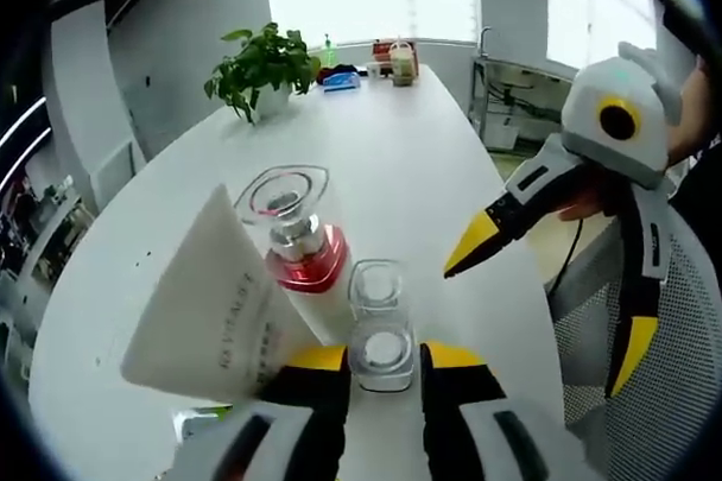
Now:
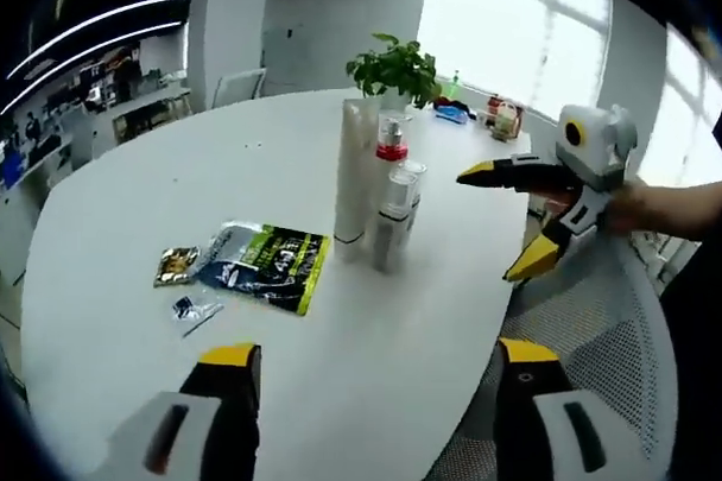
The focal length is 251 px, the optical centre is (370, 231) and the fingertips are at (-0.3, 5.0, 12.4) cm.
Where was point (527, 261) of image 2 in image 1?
[634, 360]
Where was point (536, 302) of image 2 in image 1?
[582, 297]
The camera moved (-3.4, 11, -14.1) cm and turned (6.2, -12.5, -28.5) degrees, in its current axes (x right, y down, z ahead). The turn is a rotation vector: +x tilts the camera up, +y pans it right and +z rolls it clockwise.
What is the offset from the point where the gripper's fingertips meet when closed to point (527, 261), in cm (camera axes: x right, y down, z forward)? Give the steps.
In image 1: (634, 360)
Lens distortion: too large to triangulate
Depth ≈ 16.2 cm
Right of the camera ≈ 11.9 cm
Down from the camera ≈ 2.3 cm
Offset = (right, down, depth) − fingertips = (11.9, 2.3, 16.2) − (-0.3, 5.0, 12.4) = (12.2, -2.7, 3.8) cm
Between the fingers? no
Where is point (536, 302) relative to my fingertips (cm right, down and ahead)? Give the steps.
In image 1: (582, 297)
Lens distortion: too large to triangulate
Depth ≈ 26.4 cm
Right of the camera ≈ 21.5 cm
Down from the camera ≈ 9.2 cm
Offset = (right, down, depth) − fingertips = (21.5, 9.2, 26.4) − (-0.3, 5.0, 12.4) = (21.8, 4.2, 14.0) cm
Between the fingers? no
